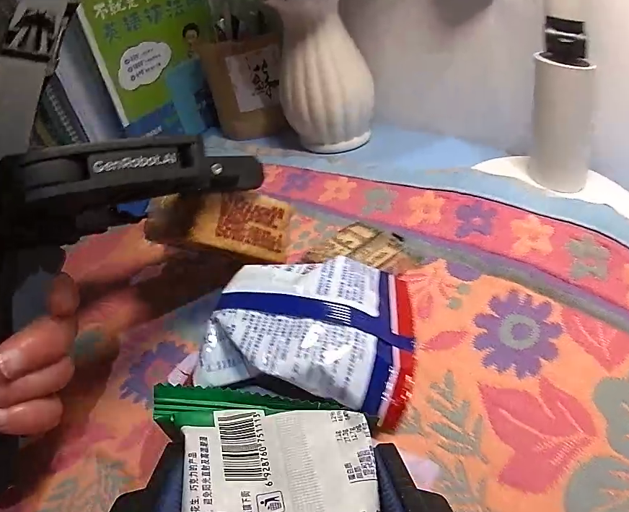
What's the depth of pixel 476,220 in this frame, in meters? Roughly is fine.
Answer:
0.27m
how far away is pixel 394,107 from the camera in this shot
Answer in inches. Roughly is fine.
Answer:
18in
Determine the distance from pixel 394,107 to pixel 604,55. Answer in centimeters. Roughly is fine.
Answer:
23cm
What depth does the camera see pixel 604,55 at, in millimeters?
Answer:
279mm
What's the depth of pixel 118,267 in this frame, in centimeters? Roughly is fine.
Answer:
32cm
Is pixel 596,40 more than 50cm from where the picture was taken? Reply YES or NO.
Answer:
NO
